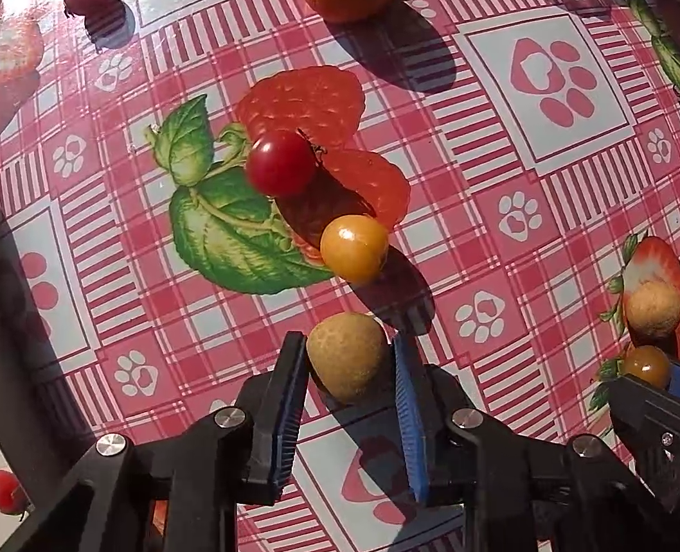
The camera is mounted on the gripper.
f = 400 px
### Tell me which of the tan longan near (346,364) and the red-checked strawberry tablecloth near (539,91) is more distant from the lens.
the red-checked strawberry tablecloth

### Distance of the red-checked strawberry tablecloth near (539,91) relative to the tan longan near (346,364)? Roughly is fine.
5 inches

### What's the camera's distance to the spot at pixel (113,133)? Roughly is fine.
5 inches

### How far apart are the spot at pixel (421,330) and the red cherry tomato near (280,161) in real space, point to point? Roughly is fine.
3 inches

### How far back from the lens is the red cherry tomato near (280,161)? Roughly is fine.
5 inches

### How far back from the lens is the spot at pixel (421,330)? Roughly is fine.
5 inches

